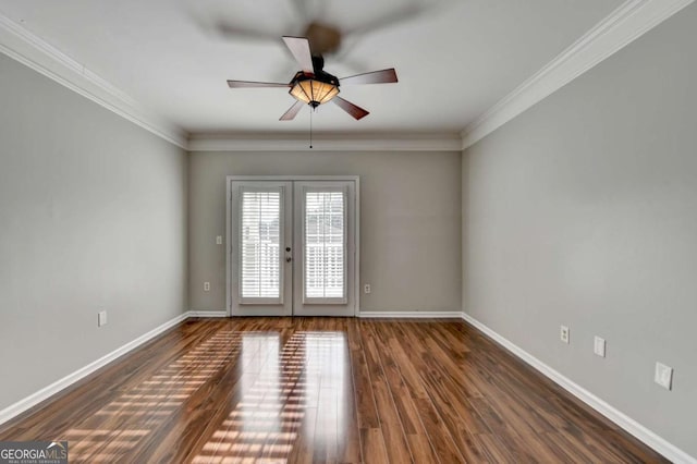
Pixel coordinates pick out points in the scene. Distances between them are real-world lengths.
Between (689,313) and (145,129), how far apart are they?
4.93 meters

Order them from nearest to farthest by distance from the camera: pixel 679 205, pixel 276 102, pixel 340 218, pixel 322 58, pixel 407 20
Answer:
pixel 679 205 → pixel 407 20 → pixel 322 58 → pixel 276 102 → pixel 340 218

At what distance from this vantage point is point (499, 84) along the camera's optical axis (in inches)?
122

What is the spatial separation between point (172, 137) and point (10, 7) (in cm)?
229

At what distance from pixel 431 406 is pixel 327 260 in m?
2.68

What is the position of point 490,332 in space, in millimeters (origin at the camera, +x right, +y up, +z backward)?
(1717, -1217, -3871)

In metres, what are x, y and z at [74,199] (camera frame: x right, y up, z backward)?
(-2.31, 0.27, -2.71)

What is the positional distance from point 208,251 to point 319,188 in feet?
6.15

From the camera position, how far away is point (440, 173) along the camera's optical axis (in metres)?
4.74

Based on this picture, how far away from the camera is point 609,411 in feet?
7.14

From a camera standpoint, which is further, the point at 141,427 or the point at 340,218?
the point at 340,218

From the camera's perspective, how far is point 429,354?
330 centimetres

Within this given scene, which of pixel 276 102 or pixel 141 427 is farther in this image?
pixel 276 102

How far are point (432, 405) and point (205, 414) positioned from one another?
63.2 inches

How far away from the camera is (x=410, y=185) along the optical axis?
4734mm

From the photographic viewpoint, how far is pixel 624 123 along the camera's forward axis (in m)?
2.10

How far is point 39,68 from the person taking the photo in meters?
2.40

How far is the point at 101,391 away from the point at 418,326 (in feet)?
11.2

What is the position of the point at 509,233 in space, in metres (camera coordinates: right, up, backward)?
(1.76, -0.02, -3.51)

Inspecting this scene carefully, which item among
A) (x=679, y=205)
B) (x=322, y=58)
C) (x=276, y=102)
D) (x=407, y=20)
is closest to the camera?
(x=679, y=205)

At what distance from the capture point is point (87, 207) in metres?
2.85

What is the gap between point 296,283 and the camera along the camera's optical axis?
4707 mm
